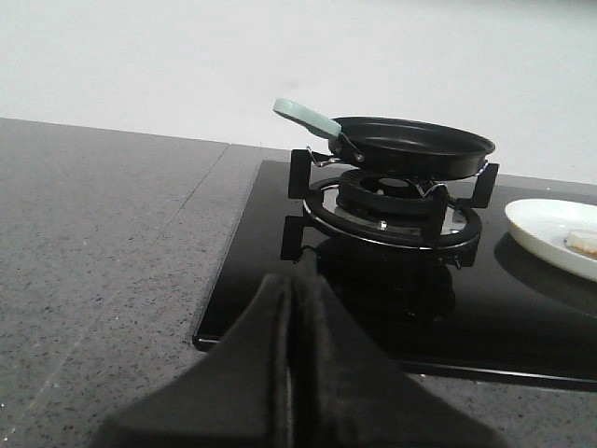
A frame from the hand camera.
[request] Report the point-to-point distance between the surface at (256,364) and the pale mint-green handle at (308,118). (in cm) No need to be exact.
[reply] The estimated distance from the pale mint-green handle at (308,118) to the surface at (256,364) is 30 cm.
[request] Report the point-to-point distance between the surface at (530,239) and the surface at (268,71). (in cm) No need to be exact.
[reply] The estimated distance from the surface at (268,71) to the surface at (530,239) is 44 cm.
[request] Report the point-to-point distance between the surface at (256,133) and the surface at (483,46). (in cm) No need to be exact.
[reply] The estimated distance from the surface at (483,46) to the surface at (256,133) is 36 cm.
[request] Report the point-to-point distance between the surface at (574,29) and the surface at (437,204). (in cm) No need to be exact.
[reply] The estimated distance from the surface at (437,204) to the surface at (574,29) is 46 cm.
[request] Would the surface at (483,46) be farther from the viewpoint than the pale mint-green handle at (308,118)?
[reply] yep
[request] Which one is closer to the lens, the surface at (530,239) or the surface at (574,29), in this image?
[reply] Comparing the surface at (530,239) with the surface at (574,29), the nearer to the camera is the surface at (530,239).
